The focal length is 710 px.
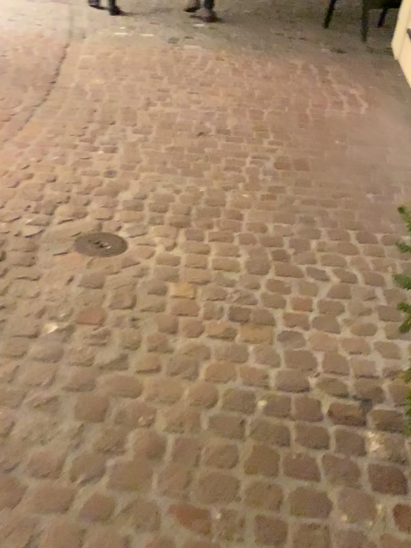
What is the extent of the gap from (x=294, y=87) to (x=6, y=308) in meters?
3.30

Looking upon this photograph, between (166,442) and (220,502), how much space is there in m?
0.23

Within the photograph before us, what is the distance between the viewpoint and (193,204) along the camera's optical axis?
3072 mm

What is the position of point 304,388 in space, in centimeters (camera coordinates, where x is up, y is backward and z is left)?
(-33, -202, -28)

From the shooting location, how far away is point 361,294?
2.53m

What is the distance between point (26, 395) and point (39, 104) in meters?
2.62

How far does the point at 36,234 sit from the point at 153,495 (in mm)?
1377

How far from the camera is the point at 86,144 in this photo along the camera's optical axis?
3594mm

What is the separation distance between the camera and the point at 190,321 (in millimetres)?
2254

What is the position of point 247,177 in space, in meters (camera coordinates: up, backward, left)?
(0.46, -3.40, -0.20)

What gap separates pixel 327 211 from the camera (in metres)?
3.16

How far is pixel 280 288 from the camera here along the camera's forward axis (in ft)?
8.23

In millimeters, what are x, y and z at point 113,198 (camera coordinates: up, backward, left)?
(325, -3053, 395)

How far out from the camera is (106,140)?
12.0ft

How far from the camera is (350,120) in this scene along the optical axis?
4.39 metres

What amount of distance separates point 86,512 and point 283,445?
54cm

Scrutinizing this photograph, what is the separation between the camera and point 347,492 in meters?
1.67
